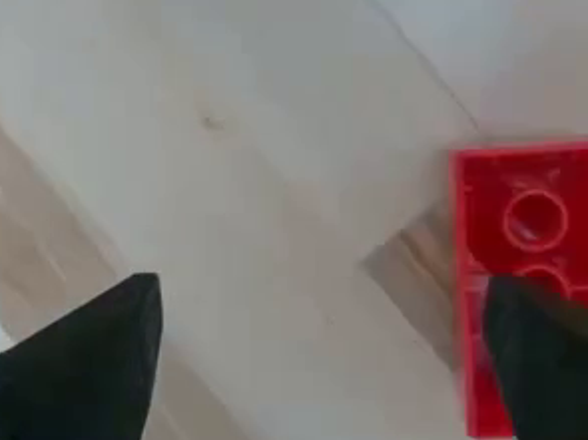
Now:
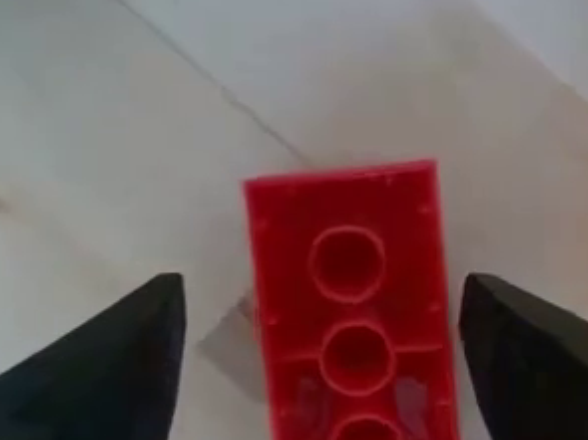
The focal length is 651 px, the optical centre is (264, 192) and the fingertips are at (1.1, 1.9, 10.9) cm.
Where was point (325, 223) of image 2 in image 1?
[520, 188]
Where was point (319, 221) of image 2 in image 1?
[515, 186]
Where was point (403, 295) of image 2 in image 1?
[579, 246]
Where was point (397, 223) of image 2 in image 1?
[579, 190]
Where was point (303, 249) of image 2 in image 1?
[500, 207]
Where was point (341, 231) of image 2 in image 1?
[532, 194]
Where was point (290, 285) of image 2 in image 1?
[485, 235]
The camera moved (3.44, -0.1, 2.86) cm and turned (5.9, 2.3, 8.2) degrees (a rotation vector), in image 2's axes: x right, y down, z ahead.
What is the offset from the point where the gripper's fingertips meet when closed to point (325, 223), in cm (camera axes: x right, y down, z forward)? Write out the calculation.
Match in image 1: (520, 188)
Lens distortion: small
With the camera's turn undone = (520, 188) rotated by (-5.9, -2.3, -8.2) degrees = (492, 220)
Shift in x = 492 - 325 = 167 px
Pixels from centre = 492 - 264 = 228 px
Depth = (focal length * move right - pixels from centre * move ahead) / shift = (651 * 3.44 - 228 * 2.86) / 167 = (2239.44 - 652.08) / 167 = 1587.36 / 167 = 9.5 cm
Right of the camera = (x - centre x) * depth / focal length = (325 - 264) * 9.5 / 651 = 0.9 cm
Down from the camera = (y - centre y) * depth / focal length = (223 - 192) * 9.5 / 651 = 0.5 cm
From the fingertips = (right, down, depth) - fingertips = (0.9, 0.5, 9.5) - (1.1, 1.9, 10.9) = (-0.2, -1.4, -1.4) cm
Would closing now pinch that exact spot? maybe
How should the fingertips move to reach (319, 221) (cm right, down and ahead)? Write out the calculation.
Match in image 1: (515, 186)
Lens distortion: small
With the camera's turn undone = (515, 186) rotated by (-5.9, -2.3, -8.2) degrees = (487, 219)
Shift in x = 487 - 319 = 168 px
Pixels from centre = 487 - 264 = 223 px
Depth = (focal length * move right - pixels from centre * move ahead) / shift = (651 * 3.44 - 223 * 2.86) / 168 = (2239.44 - 637.78) / 168 = 1601.66 / 168 = 9.5 cm
Right of the camera = (x - centre x) * depth / focal length = (319 - 264) * 9.5 / 651 = 0.8 cm
Down from the camera = (y - centre y) * depth / focal length = (221 - 192) * 9.5 / 651 = 0.4 cm
From the fingertips = (right, down, depth) - fingertips = (0.8, 0.4, 9.5) - (1.1, 1.9, 10.9) = (-0.3, -1.5, -1.4) cm
Would closing now pinch that exact spot? no
